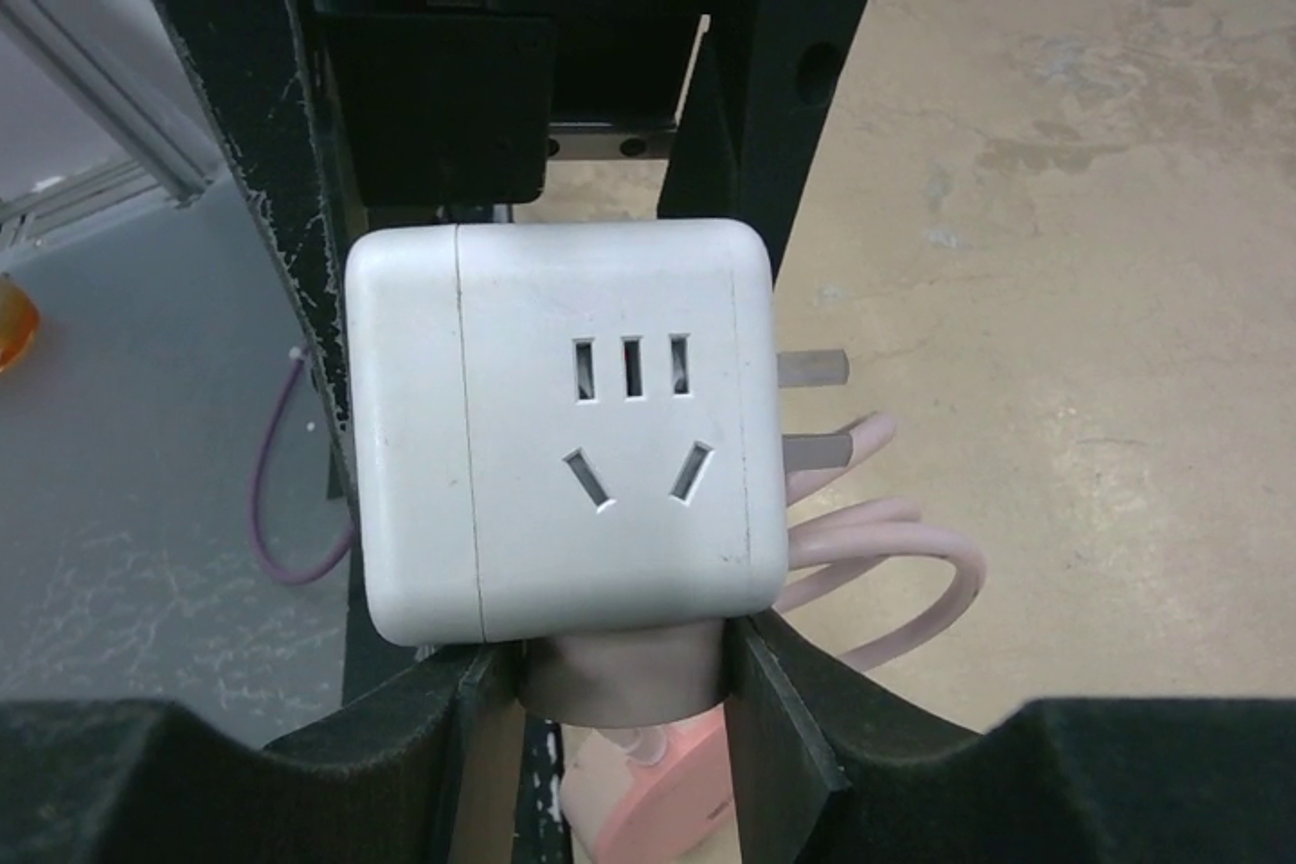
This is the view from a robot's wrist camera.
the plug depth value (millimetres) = 102
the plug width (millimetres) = 55
